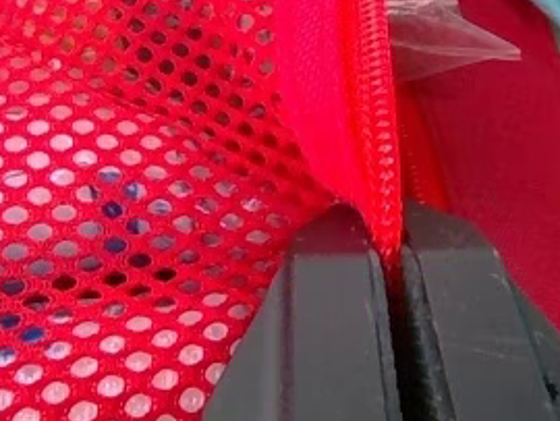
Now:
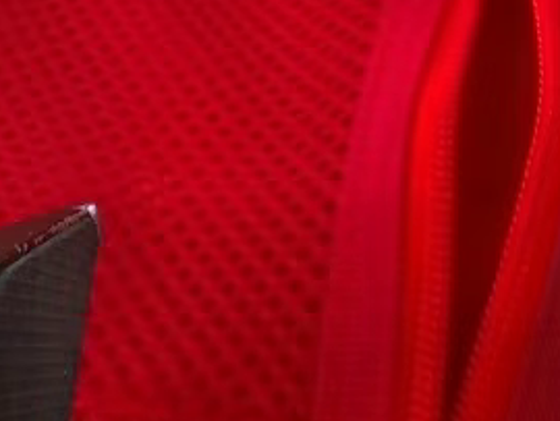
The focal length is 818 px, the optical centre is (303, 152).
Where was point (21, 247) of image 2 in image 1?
on the gripper
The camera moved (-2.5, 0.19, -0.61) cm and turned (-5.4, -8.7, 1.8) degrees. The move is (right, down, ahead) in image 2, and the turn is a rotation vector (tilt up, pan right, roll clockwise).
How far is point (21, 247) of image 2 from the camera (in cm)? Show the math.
Match in image 1: it moves with the camera, so can't triangulate
Estimated depth ≈ 7.9 cm
